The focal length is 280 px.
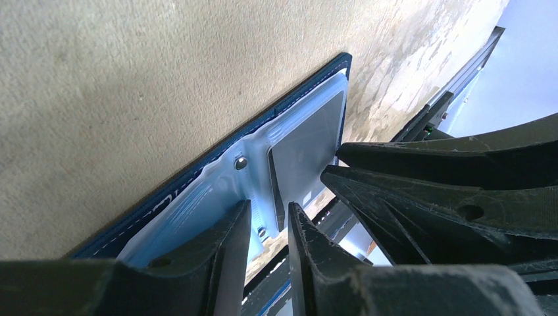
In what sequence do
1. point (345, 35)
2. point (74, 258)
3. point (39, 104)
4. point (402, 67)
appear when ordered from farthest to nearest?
point (402, 67), point (345, 35), point (74, 258), point (39, 104)

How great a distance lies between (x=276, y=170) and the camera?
144 mm

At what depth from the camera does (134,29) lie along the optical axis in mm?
69

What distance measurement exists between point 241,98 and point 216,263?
62mm

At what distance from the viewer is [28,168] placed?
2.67 inches

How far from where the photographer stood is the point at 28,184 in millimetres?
69

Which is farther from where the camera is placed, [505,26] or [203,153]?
[505,26]

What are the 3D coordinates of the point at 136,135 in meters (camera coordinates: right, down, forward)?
(-0.044, -0.008, 0.085)

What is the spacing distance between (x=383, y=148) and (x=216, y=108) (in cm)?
10.4

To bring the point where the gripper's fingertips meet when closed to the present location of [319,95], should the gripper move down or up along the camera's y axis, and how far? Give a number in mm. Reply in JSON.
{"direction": "up", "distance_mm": 57}

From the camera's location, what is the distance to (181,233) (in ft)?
0.375

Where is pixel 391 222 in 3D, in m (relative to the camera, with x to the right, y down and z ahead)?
(0.061, 0.034, 0.157)

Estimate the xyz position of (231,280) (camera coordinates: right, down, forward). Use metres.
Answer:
(-0.016, 0.037, 0.088)

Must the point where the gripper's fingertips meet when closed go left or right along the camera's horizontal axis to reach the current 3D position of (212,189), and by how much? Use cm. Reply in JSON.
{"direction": "left", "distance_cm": 2.2}

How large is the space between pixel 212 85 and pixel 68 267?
0.242 feet

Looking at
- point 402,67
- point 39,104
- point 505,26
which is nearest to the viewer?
point 39,104

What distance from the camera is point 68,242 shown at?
0.086 metres

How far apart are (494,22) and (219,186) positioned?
51.3 centimetres

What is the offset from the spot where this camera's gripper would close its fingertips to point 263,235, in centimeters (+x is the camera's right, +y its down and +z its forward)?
(-0.5, 2.3, 3.1)

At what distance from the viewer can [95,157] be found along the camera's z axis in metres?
0.078

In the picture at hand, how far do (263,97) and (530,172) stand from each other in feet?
0.413

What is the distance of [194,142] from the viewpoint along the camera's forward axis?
103mm

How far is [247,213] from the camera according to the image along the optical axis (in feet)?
0.427

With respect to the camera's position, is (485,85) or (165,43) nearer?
(165,43)

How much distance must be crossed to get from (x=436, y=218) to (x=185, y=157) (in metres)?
0.119

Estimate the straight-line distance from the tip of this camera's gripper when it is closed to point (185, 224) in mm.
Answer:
47
